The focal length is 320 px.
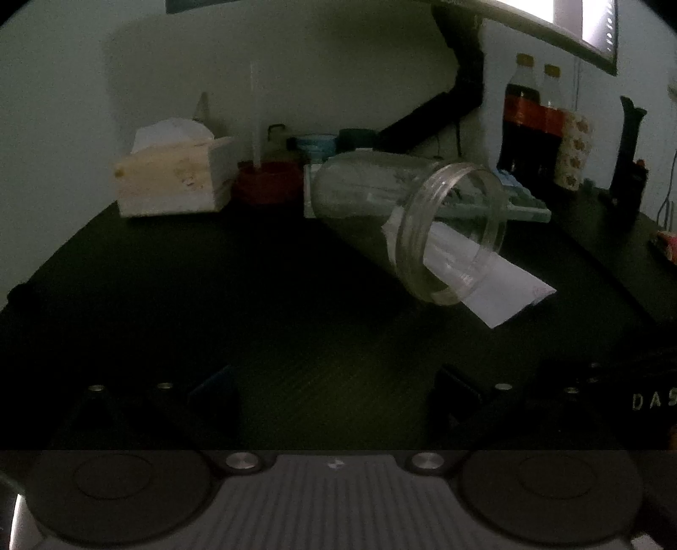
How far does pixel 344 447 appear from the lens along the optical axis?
0.129 metres

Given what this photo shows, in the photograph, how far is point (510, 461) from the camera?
53 millimetres

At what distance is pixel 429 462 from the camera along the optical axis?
58mm

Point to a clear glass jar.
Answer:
[381,212]

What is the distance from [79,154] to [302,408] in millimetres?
747

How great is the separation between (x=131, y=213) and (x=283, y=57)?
38.6 cm

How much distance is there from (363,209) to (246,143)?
46.2cm

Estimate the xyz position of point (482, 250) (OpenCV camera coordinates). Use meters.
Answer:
(0.109, -0.030, 0.212)

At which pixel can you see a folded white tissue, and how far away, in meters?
(504, 292), 0.209 meters

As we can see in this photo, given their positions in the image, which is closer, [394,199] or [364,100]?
[394,199]

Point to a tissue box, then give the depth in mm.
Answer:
[174,178], 312 mm

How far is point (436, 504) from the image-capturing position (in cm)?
4.5

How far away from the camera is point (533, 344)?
0.175 meters

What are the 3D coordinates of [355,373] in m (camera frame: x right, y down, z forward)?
(0.012, 0.044, 0.163)

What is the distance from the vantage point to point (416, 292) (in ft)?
0.603

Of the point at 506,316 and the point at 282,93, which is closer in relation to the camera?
the point at 506,316

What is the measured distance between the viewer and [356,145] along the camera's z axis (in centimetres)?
44.8

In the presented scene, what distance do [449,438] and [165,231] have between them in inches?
13.10

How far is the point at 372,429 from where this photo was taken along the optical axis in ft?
0.447

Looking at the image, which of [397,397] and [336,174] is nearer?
[397,397]
